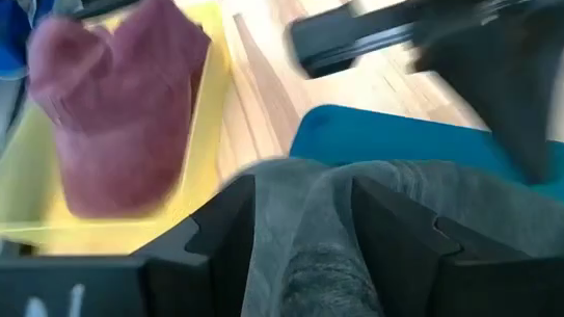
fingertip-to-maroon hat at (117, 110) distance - 0.230 m
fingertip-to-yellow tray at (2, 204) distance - 0.301 m
